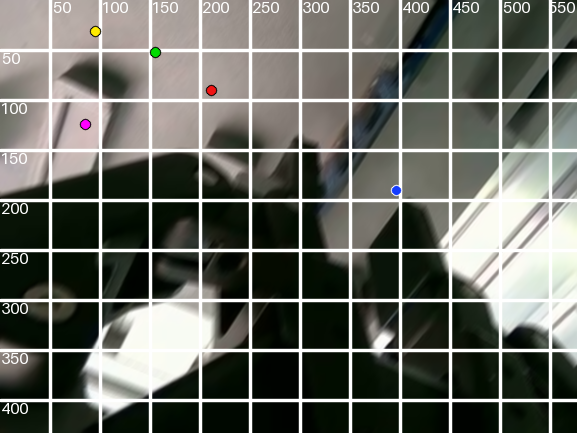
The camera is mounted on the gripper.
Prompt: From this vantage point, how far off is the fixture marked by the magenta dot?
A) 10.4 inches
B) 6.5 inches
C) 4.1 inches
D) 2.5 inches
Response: B

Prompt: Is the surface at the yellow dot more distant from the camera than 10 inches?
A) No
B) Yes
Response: A

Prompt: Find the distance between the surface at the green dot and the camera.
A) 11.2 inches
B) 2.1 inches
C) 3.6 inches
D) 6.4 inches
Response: D

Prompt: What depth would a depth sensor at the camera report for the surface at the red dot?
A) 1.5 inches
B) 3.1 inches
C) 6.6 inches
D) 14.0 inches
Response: C

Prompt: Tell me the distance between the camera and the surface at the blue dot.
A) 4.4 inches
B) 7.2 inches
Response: B

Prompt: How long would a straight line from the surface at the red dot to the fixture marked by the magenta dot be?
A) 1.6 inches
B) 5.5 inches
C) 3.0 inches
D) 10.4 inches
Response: A

